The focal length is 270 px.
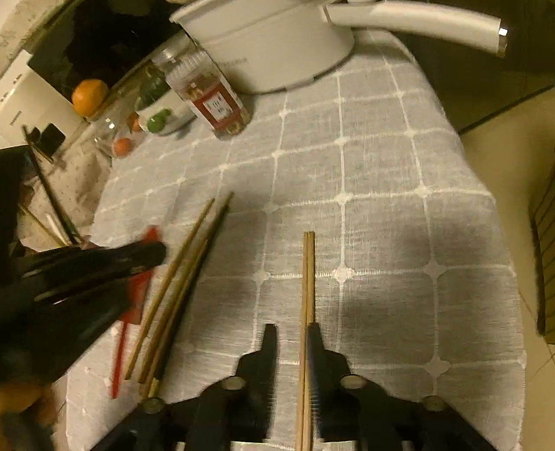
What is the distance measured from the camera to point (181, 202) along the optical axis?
33.0 cm

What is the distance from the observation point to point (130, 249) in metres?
0.168

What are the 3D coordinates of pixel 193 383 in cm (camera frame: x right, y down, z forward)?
(-8.0, 14.2, 20.7)

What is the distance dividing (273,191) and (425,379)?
0.217 m

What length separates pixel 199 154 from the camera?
1.193 feet

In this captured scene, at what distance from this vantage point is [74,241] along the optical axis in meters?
0.207

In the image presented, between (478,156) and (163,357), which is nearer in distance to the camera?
(163,357)

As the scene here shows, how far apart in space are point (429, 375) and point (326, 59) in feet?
1.226

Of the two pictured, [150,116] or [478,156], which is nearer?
[150,116]

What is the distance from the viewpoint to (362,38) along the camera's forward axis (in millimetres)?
355

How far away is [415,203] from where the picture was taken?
20.2 cm

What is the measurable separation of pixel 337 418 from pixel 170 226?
305 mm

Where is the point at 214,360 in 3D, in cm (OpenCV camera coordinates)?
(-5.8, 11.8, 21.1)

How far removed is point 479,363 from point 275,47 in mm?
378

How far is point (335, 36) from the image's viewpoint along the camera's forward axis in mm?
288

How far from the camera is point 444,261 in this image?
170mm

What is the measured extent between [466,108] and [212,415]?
72.0 cm

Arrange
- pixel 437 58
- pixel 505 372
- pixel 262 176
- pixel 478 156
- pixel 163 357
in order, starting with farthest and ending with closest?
pixel 478 156 → pixel 437 58 → pixel 262 176 → pixel 163 357 → pixel 505 372

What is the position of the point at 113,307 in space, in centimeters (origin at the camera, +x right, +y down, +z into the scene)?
(-8.2, 3.7, 11.0)

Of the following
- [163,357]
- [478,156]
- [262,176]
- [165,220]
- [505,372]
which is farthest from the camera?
[478,156]

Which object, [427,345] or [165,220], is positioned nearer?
[427,345]

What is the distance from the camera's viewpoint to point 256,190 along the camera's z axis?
28.2cm

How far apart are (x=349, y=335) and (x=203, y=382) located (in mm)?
139
